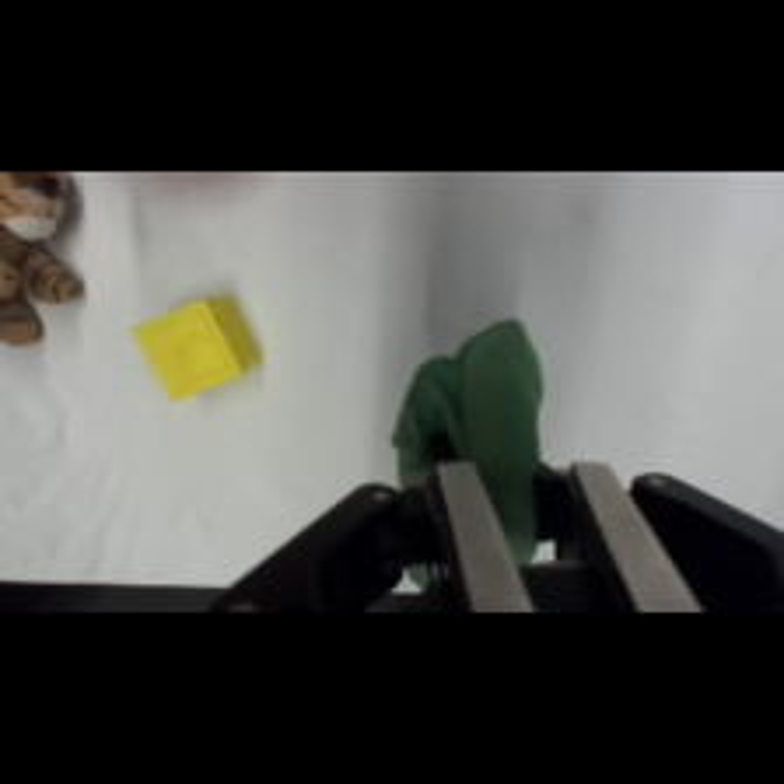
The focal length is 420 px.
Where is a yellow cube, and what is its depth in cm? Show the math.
Pixel: (208, 344)
Edges: (182, 314), (217, 383)
Size in pixels = sqrt((217 - 182)**2 + (383 - 314)**2) = 77 px
Physical size ~ 5.1 cm
Distance = focal length * physical size / size in pixels = 420 * 5.1 / 77 = 27.8 cm
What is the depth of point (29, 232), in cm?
28.1
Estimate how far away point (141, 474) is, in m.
0.364
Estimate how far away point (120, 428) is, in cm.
35.2
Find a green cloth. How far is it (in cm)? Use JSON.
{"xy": [484, 404], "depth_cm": 13.1}
